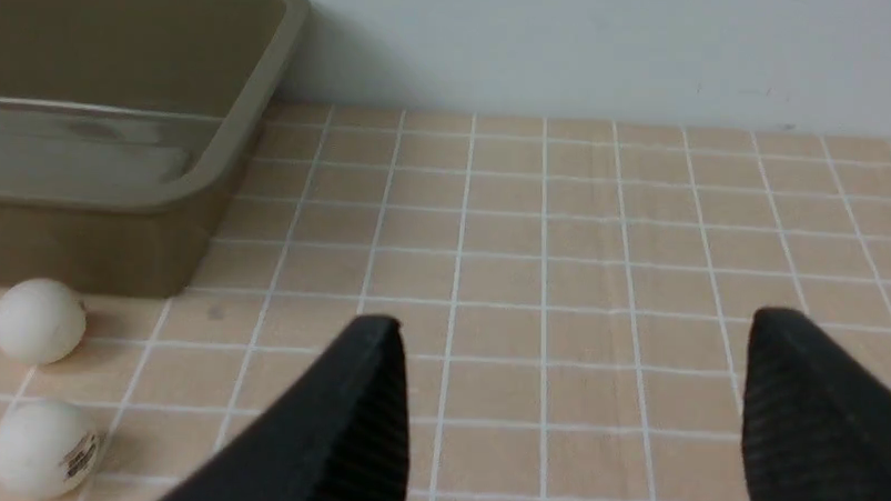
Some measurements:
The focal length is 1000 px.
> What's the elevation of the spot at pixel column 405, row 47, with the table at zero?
47 millimetres.
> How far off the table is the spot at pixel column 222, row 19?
73 millimetres.
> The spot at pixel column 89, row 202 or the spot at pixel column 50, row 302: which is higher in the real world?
The spot at pixel column 89, row 202.
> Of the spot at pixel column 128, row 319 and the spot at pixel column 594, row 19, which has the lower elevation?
The spot at pixel column 128, row 319.
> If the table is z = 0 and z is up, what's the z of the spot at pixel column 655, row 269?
0 millimetres.
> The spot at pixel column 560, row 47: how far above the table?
55 millimetres.
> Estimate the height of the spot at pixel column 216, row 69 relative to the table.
38 millimetres.
